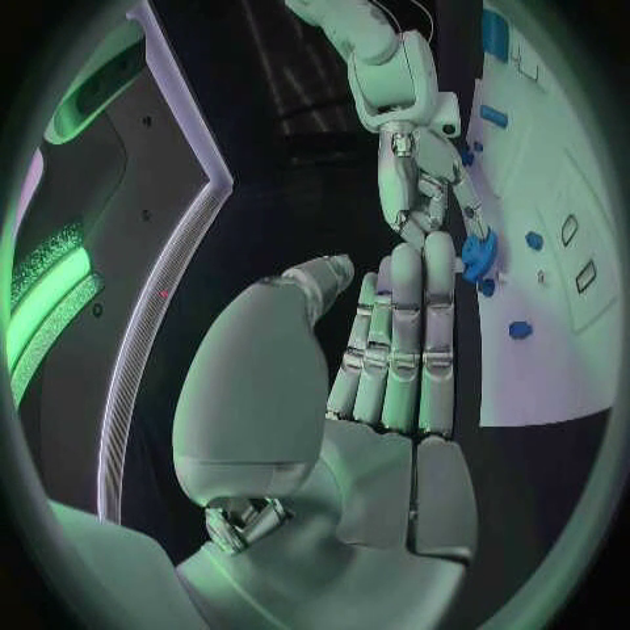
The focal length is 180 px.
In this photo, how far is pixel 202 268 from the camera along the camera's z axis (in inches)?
46.32

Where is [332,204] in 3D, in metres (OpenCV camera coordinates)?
(0.109, -0.561, 1.025)

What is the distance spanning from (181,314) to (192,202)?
0.990 meters

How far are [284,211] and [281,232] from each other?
0.190 meters

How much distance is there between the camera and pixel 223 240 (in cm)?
123.7

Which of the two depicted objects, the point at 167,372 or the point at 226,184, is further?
the point at 226,184

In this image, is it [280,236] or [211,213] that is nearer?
[280,236]

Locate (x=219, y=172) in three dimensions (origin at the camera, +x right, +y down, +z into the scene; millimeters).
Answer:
(-1098, -1313, 1598)

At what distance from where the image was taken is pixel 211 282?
3.500ft

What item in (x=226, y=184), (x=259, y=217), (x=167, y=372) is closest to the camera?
(x=167, y=372)

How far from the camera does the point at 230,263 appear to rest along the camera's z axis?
1086 millimetres

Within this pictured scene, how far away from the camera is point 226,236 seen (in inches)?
49.24

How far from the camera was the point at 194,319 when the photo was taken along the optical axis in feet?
3.217

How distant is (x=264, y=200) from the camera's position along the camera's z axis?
4.266 feet

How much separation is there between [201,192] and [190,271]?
791 millimetres

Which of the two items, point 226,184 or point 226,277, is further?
point 226,184

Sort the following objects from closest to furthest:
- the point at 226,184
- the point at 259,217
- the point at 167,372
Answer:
the point at 167,372
the point at 259,217
the point at 226,184

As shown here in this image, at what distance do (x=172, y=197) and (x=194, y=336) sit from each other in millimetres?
1211

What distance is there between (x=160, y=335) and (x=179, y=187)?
116.5 cm

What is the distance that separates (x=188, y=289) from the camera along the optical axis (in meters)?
1.130

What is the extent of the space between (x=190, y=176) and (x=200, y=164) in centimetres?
18.6

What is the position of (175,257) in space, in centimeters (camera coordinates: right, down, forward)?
(-118.0, -38.6, 117.7)

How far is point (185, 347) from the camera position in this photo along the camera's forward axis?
914 millimetres
